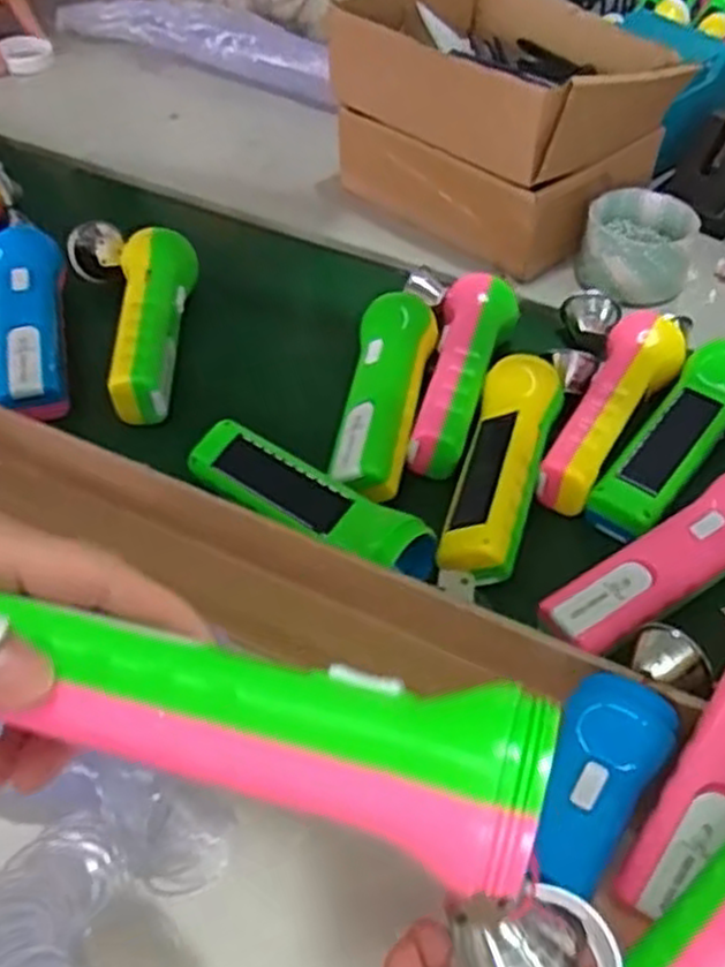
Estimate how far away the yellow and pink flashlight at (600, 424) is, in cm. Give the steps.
Endpoints: (666, 313), (560, 515)
Actual size ≈ 14.5 cm
Size in pixels = √((666 − 560)² + (515 − 313)²) = 228 px
Focal length ≈ 880 px
Distance from the camera = focal length × actual size ÷ size in pixels = 880 × 14.5 ÷ 228 = 56.0 cm
